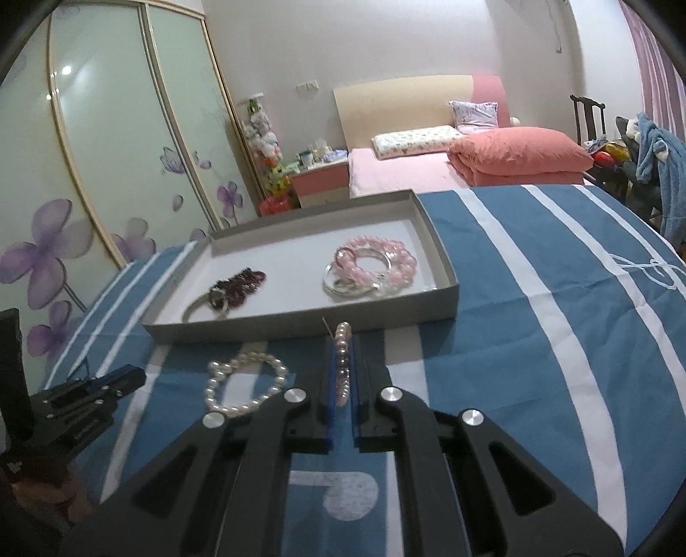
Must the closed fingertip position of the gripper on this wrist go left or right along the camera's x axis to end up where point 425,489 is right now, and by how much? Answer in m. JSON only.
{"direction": "right", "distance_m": 0.017}

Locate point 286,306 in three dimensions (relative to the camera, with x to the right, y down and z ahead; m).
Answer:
(-0.056, 0.028, 0.261)

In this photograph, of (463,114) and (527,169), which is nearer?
(527,169)

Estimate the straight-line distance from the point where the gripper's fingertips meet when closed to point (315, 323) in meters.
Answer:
0.080

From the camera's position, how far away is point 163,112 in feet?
3.541

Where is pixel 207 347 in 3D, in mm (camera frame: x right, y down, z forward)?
(-137, 69, 239)

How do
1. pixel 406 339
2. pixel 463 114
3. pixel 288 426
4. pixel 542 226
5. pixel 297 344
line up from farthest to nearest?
pixel 463 114, pixel 542 226, pixel 297 344, pixel 406 339, pixel 288 426

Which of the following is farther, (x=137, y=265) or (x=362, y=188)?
(x=362, y=188)

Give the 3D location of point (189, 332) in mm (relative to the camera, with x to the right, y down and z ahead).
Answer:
(-153, 53, 229)

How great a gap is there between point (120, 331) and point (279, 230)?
12.41 inches

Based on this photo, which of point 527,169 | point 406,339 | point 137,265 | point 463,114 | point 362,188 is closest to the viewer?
point 406,339

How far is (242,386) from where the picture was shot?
0.195 meters

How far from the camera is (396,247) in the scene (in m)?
0.277

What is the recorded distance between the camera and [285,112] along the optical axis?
1.891m

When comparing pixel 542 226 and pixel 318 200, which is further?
pixel 318 200

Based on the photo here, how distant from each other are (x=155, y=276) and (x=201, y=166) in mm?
1402

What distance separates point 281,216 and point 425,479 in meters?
0.376

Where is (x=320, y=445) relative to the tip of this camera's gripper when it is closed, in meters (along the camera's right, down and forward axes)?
(-0.007, 0.012, -0.064)

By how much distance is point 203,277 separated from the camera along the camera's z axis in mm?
358

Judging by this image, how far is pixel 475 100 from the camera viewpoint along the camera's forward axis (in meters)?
1.616

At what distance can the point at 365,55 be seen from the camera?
1.555 m

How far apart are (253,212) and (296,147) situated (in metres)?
0.695

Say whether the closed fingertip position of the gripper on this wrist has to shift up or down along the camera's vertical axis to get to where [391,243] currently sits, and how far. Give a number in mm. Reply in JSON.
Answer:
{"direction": "up", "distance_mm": 76}

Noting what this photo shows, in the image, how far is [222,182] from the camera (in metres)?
1.717

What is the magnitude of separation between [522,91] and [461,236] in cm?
256.9

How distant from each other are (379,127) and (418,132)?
335mm

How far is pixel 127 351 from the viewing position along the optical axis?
264 millimetres
